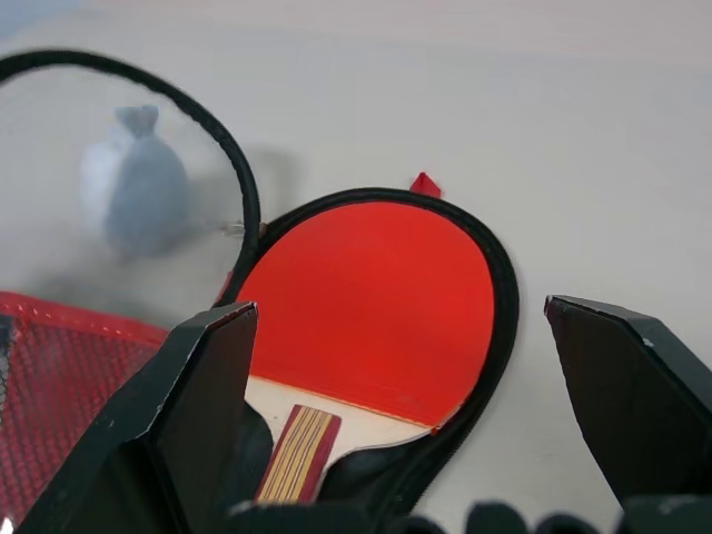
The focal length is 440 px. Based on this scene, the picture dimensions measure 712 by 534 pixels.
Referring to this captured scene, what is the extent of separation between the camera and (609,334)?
78 millimetres

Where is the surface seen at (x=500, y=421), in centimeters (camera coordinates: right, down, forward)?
(7.3, 7.5, 21.2)

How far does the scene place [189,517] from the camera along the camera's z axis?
0.208 ft

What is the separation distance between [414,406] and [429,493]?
0.039 metres

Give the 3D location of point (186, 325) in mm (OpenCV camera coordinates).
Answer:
(-29, 10, 78)

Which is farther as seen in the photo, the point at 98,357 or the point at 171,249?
the point at 171,249

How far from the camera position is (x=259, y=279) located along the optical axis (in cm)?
26.2

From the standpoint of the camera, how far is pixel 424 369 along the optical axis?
0.713 ft

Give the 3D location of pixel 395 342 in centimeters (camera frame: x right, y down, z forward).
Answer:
(2.3, 3.9, 22.9)

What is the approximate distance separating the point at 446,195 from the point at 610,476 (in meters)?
0.247

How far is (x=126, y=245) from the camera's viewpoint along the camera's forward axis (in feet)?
0.890

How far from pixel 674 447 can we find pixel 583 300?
37mm

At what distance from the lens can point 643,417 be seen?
2.70 inches

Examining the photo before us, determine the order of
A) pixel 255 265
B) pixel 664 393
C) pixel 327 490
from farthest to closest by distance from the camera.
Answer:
pixel 255 265 > pixel 327 490 > pixel 664 393

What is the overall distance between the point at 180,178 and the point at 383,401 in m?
0.189

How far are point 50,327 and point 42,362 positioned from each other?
1.8cm

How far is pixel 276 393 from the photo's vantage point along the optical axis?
219 mm

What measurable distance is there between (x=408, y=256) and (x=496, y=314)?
0.196ft

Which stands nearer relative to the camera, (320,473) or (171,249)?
(320,473)

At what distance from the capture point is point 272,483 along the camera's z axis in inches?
7.59

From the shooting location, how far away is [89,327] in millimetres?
227

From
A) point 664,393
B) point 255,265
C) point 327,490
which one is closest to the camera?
point 664,393

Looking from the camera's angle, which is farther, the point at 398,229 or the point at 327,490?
the point at 398,229
